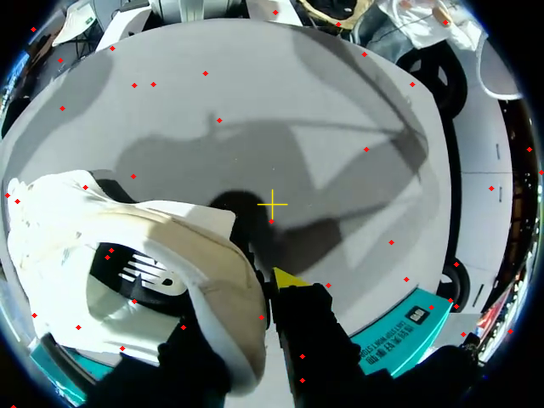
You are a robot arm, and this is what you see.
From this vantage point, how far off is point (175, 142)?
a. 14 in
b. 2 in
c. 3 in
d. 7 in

d

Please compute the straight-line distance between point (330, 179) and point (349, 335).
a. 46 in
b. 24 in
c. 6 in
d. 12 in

d

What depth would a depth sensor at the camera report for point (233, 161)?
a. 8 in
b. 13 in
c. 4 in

a

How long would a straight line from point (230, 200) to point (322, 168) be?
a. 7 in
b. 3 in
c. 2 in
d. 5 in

d

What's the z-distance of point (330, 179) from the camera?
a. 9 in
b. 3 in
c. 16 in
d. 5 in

a

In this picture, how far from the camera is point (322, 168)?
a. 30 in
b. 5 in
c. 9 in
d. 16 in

c

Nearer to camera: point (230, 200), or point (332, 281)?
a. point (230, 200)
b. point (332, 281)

a

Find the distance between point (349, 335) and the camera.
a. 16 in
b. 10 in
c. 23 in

b

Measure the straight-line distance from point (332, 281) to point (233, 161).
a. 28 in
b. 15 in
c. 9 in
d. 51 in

c

